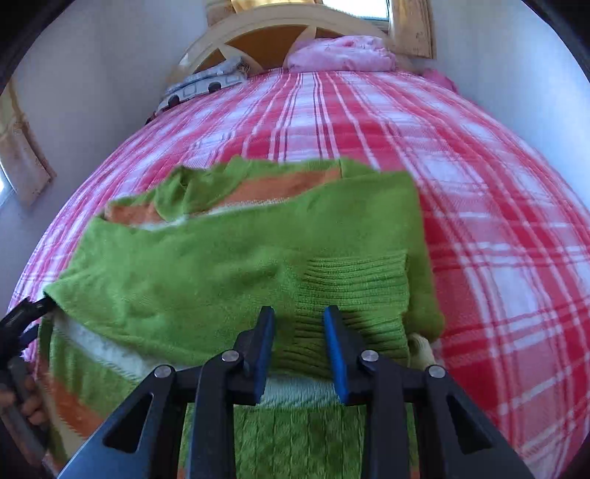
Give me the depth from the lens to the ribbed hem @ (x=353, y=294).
approx. 117 millimeters

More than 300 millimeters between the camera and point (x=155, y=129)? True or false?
true

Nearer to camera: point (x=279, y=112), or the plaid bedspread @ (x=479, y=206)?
the plaid bedspread @ (x=479, y=206)

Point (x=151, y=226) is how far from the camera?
approx. 206 millimeters

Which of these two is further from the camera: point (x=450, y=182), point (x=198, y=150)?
point (x=198, y=150)

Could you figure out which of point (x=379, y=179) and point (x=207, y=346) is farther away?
point (x=379, y=179)

